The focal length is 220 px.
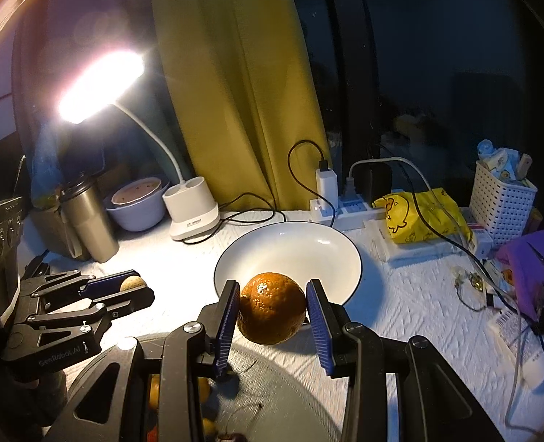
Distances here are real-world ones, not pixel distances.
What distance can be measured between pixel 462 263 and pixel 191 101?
488mm

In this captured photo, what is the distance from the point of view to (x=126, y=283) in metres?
0.155

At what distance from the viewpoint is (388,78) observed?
307mm

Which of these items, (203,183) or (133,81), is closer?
(133,81)

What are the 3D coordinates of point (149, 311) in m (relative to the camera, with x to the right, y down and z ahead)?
(-0.165, 0.120, 0.250)

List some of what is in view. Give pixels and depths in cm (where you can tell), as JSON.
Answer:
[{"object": "yellow bag", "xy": [434, 211], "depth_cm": 24.4}, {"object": "lilac bowl", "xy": [138, 207], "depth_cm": 36.7}, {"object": "white basket", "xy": [504, 203]}, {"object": "steel tumbler", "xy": [89, 222], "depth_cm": 30.1}]

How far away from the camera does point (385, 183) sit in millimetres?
311

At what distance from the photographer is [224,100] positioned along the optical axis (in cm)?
30.1

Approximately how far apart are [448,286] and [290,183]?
303 millimetres

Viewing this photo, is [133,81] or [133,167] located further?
[133,167]

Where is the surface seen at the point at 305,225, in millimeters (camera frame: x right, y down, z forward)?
(48, 6, 324)

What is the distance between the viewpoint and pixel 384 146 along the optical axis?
0.385 meters

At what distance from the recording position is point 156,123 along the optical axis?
1.094 ft

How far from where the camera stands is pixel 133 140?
0.433m

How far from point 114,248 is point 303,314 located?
0.416 metres

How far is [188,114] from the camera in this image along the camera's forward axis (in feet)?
1.121

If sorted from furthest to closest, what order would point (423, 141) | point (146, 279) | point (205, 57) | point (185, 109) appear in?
point (423, 141), point (185, 109), point (146, 279), point (205, 57)

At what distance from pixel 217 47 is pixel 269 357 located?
401 millimetres
